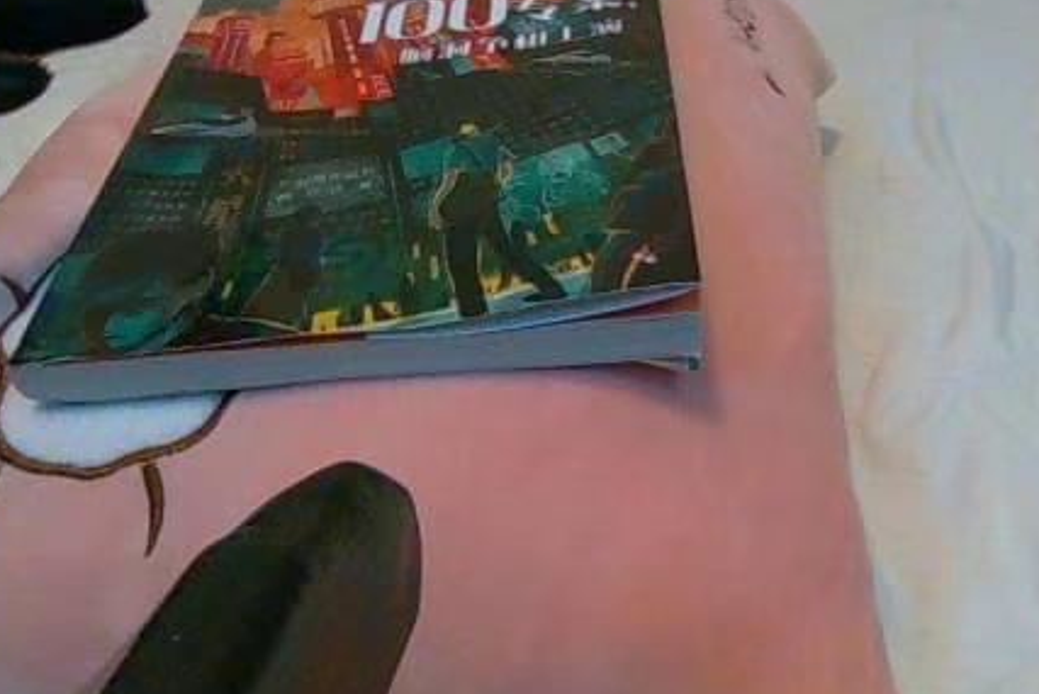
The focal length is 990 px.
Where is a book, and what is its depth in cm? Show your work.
Position in the image: (402, 159)
Edge pixels: (120, 160), (676, 128)
Span in pixels = √((676 - 120)² + (160 - 128)²) = 557 px
Real span ≈ 14.6 cm
Distance from the camera = focal length × real span / span in pixels = 990 × 14.6 / 557 = 25.9 cm
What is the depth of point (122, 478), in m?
0.20
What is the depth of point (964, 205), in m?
0.45
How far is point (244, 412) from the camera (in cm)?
20.7
